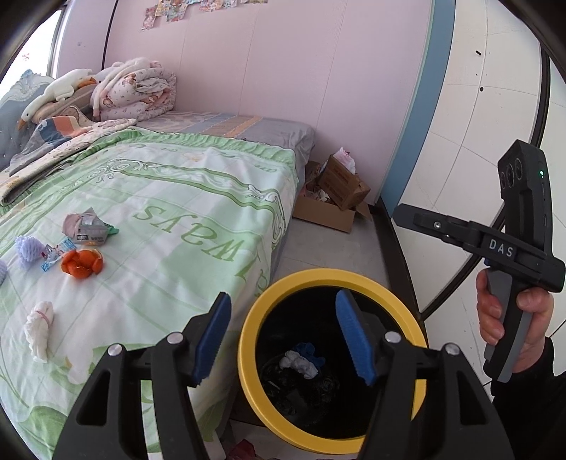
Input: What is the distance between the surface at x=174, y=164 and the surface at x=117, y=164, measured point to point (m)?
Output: Approximately 0.220 m.
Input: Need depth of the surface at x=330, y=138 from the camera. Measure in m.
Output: Roughly 1.430 m from the viewpoint.
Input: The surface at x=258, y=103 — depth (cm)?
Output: I'd say 136.1 cm.
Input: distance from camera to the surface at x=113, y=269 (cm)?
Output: Close to 23.8 cm.
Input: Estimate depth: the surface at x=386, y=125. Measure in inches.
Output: Its depth is about 49.7 in.
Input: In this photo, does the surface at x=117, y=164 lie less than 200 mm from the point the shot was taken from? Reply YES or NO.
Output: NO
